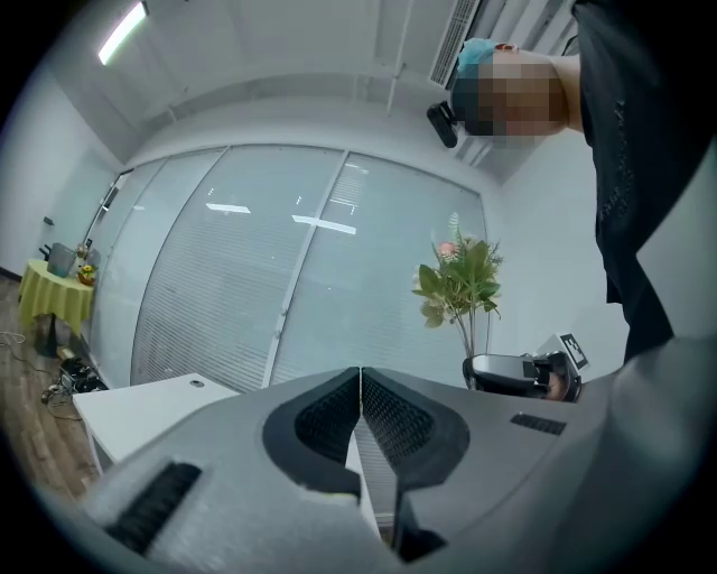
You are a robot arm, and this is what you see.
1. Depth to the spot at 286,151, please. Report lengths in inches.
39.9 inches.
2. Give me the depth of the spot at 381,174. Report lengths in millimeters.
1015 millimeters.
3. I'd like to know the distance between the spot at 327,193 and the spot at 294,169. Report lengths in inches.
13.4 inches.
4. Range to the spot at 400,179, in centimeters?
101.7 centimeters.
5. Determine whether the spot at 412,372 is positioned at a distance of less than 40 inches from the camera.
Yes.
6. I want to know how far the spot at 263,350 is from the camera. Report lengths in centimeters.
67.9 centimeters.
